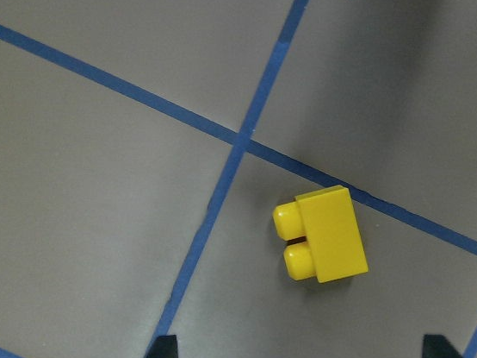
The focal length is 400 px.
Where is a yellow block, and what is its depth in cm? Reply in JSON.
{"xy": [322, 217], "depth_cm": 28.4}
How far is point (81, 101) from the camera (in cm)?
30.4
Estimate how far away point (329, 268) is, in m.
0.288
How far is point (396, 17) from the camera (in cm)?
30.4
